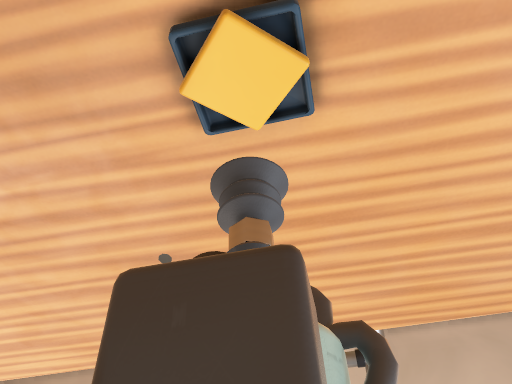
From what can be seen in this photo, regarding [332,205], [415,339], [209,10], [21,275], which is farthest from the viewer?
[415,339]

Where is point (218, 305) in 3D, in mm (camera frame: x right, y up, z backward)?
(-5, -16, -61)

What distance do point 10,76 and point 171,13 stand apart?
7.7 cm

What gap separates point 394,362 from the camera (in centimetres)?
8.8

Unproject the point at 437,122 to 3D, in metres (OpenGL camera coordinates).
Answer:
(0.089, 0.034, -0.209)

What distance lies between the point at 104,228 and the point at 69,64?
10.9 centimetres

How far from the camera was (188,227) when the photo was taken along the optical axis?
0.259 meters

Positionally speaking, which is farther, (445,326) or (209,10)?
(445,326)

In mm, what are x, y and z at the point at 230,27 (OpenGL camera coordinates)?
(-9, 61, -156)

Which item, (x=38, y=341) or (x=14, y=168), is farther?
(x=38, y=341)

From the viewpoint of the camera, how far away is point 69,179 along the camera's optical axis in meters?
0.227

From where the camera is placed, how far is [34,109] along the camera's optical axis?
0.638ft

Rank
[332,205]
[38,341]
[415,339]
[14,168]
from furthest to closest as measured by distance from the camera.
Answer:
[415,339]
[38,341]
[332,205]
[14,168]

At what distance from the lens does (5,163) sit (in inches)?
8.54

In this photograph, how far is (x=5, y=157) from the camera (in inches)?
8.43

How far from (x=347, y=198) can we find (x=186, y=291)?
19.3 cm

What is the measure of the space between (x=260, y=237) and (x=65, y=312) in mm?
270

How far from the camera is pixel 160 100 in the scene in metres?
0.194

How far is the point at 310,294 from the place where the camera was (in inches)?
2.62

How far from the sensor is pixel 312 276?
0.304 metres

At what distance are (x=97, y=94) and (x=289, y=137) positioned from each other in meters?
0.092

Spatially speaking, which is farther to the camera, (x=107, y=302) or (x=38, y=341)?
(x=38, y=341)

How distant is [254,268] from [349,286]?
0.876ft
